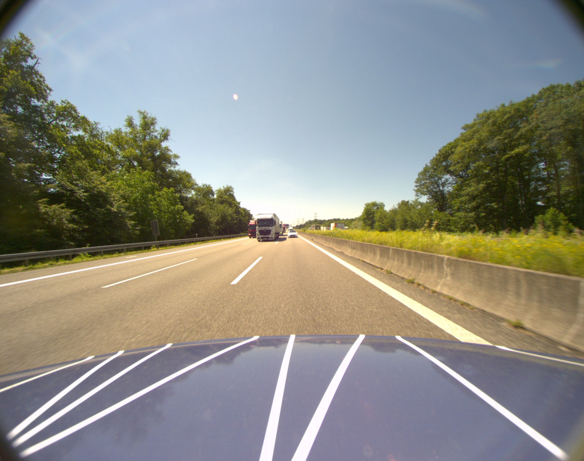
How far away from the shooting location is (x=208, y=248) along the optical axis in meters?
20.2

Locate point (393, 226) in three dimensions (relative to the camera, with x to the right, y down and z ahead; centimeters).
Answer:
(2823, -169, 5738)

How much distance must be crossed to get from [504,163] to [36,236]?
6224cm

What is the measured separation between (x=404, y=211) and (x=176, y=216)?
50.2 m

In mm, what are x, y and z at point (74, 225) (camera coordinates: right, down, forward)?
(-18839, -588, 17703)

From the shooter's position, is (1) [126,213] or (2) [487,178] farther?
(2) [487,178]

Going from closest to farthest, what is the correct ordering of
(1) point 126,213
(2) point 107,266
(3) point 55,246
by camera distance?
(2) point 107,266 → (3) point 55,246 → (1) point 126,213

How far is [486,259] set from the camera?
4147mm

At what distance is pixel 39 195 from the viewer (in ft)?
53.3

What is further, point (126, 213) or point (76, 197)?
point (126, 213)

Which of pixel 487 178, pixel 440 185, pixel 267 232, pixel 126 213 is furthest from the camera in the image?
pixel 440 185

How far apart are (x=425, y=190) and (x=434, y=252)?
2947 inches

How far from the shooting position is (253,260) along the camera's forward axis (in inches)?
442

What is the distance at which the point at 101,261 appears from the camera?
1327cm

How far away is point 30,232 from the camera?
574 inches

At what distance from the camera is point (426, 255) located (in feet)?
18.6

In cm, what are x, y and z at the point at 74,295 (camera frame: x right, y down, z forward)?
(-617, 176, 577)

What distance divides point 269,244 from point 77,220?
1733 centimetres

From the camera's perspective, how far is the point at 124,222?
21508 millimetres

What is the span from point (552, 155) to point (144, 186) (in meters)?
70.6

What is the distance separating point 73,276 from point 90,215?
14737 mm

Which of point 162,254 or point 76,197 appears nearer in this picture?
point 162,254

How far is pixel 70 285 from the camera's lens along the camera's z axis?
6.85 m
